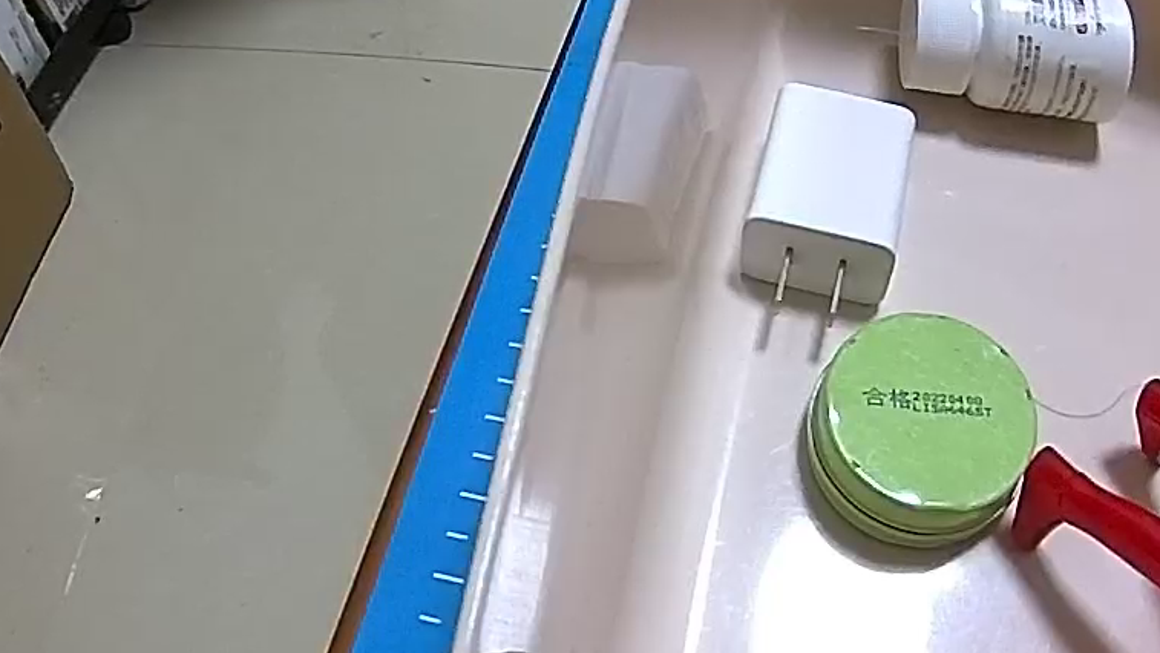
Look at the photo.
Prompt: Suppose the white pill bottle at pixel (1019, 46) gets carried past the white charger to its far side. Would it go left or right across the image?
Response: left

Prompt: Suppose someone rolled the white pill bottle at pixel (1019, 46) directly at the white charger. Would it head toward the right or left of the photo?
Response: left

